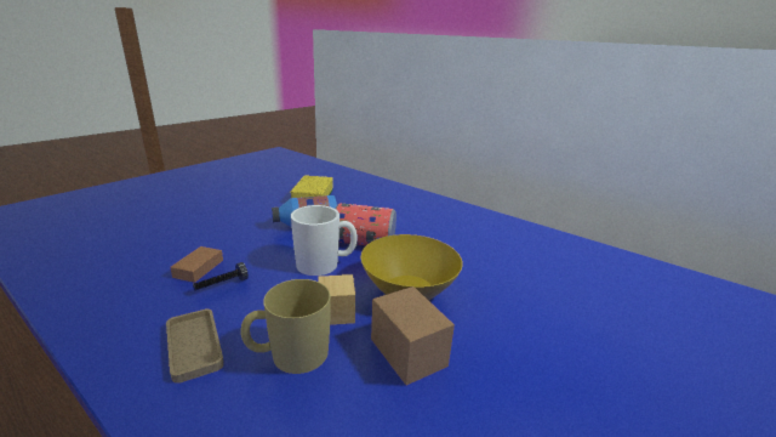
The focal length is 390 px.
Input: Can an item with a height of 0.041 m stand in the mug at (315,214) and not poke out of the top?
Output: yes
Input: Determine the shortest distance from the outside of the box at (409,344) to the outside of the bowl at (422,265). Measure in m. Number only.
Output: 0.007
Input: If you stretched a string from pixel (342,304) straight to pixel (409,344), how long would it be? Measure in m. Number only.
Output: 0.133
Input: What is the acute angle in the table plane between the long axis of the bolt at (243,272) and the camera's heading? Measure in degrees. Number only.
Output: 48
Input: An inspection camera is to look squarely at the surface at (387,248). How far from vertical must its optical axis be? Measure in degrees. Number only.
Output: 61
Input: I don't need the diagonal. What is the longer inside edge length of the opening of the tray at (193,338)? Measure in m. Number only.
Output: 0.102
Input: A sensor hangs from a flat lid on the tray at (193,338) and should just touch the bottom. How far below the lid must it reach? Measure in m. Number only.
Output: 0.008
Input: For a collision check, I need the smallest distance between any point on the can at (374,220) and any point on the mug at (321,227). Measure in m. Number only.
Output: 0.024
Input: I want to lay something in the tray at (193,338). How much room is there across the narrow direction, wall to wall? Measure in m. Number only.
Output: 0.048
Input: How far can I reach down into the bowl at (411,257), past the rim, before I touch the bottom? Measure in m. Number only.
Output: 0.057
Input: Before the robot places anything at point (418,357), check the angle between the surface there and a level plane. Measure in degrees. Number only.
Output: 90
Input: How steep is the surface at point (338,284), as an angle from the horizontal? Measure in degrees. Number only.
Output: 0
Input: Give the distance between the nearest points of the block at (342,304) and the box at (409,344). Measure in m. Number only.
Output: 0.039
